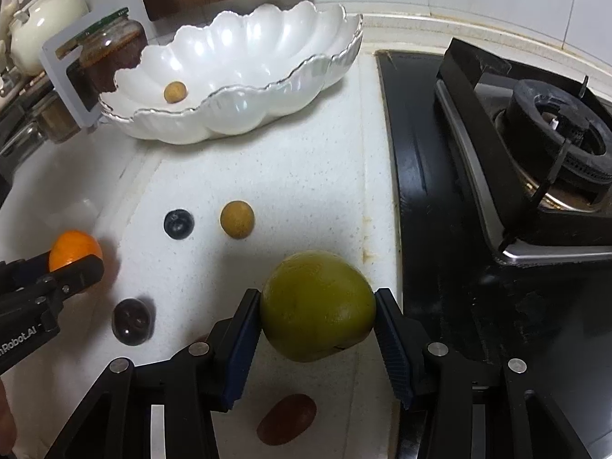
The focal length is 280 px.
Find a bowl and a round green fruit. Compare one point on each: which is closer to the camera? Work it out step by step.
Bowl: pixel (250, 70), depth ≈ 31.1 cm
Round green fruit: pixel (317, 307), depth ≈ 9.4 cm
Comparison: 9.4 < 31.1
Closer to the camera: round green fruit
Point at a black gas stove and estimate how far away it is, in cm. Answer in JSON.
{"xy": [495, 175], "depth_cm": 14.0}
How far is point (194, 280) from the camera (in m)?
0.163
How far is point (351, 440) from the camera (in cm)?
10.5
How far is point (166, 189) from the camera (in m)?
0.213
